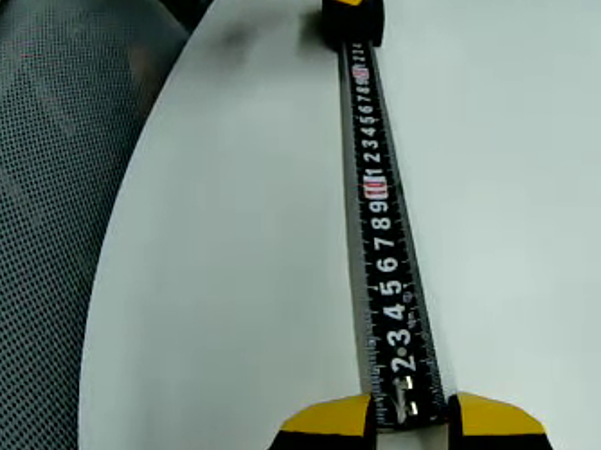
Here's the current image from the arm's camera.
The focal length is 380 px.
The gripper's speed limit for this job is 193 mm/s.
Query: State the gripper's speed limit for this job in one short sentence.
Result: The gripper's speed limit is 193 mm/s.
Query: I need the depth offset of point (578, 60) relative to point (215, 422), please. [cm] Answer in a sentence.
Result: Taking point (215, 422) as the reference, point (578, 60) is farther away by 7.1 cm.
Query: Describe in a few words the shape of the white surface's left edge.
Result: A smooth outward curve
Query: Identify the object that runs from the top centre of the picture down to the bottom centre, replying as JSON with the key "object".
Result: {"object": "tape measure"}
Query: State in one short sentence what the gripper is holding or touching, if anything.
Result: The gripper is at the end of the black tape measure's strip and appears to be holding it.
